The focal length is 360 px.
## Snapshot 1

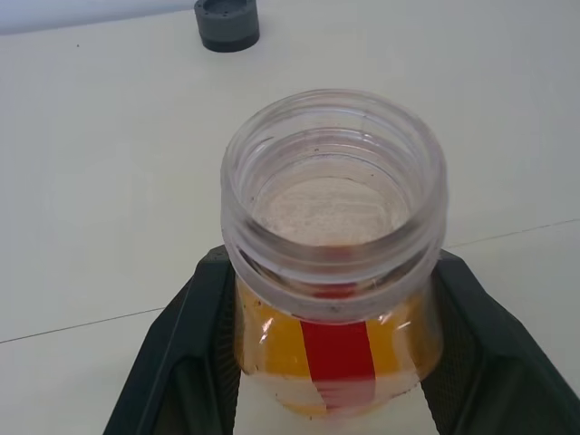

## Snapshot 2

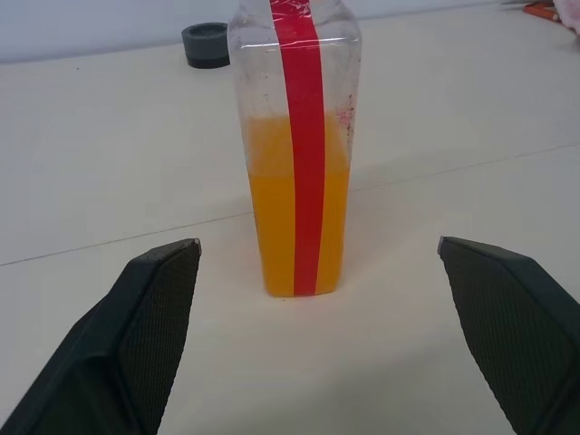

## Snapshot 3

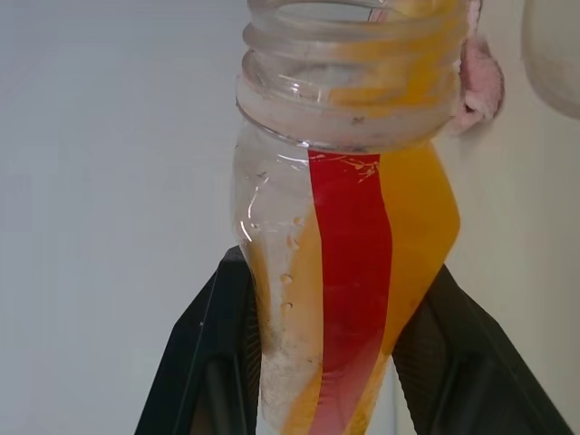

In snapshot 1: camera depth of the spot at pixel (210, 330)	6.0 cm
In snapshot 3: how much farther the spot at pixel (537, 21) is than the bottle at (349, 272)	24.3 cm
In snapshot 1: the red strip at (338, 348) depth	6.5 cm
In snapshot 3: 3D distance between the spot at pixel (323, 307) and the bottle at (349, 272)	0.8 cm
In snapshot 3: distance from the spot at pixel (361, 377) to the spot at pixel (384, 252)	3.0 cm
